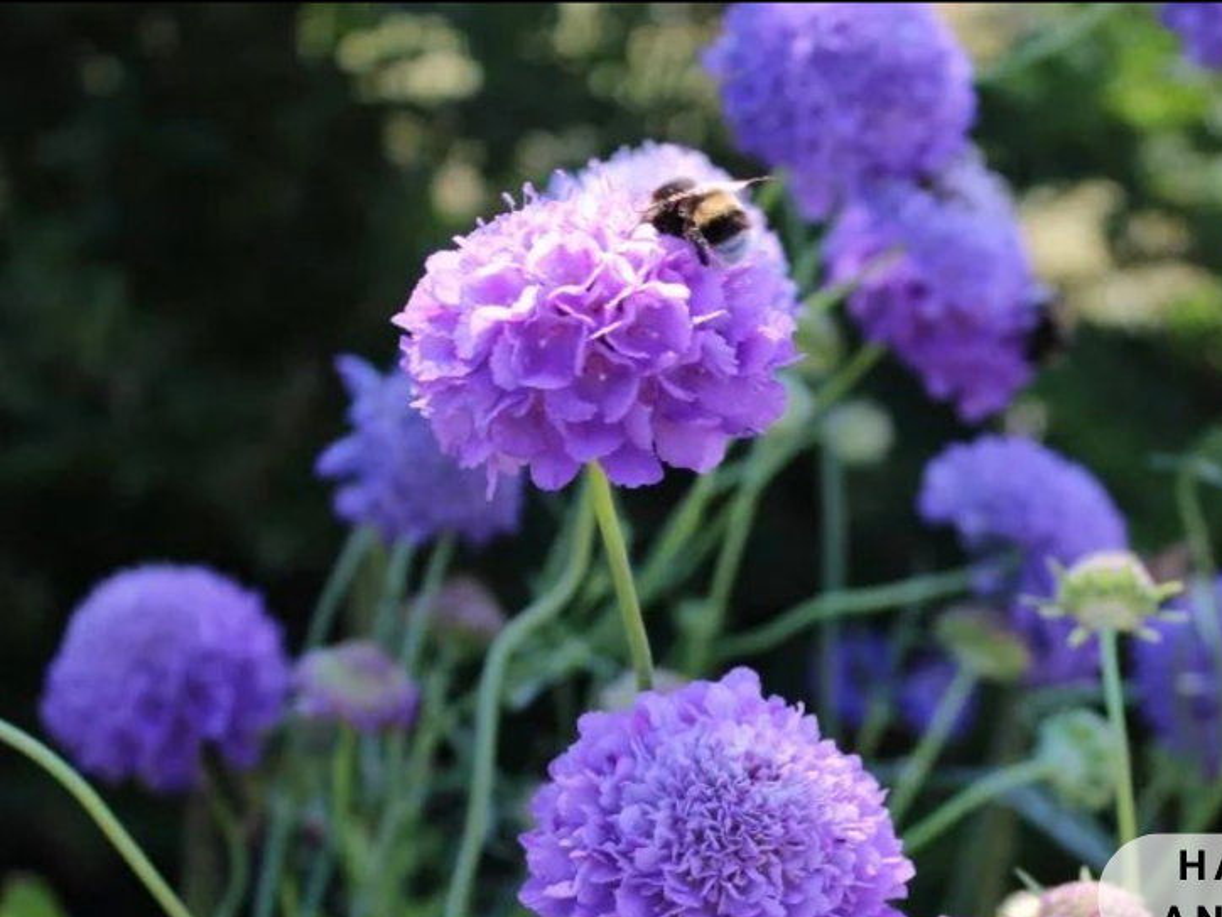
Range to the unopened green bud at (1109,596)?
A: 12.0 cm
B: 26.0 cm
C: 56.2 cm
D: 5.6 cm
C: 56.2 cm
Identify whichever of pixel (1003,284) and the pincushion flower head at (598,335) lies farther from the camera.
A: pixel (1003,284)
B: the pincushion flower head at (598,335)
A: pixel (1003,284)
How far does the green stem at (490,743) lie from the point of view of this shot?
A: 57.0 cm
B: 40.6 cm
A: 57.0 cm
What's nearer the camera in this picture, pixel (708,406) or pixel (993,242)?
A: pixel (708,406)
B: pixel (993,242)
A: pixel (708,406)
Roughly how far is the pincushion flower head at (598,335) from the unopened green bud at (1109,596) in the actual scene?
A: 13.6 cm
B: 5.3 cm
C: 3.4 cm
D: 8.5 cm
A: 13.6 cm
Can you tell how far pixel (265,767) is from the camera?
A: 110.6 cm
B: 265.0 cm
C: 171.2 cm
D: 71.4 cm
D: 71.4 cm
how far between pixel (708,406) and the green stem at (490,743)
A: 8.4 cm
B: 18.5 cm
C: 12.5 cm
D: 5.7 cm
C: 12.5 cm
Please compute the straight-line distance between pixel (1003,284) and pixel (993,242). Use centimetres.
0.9 cm
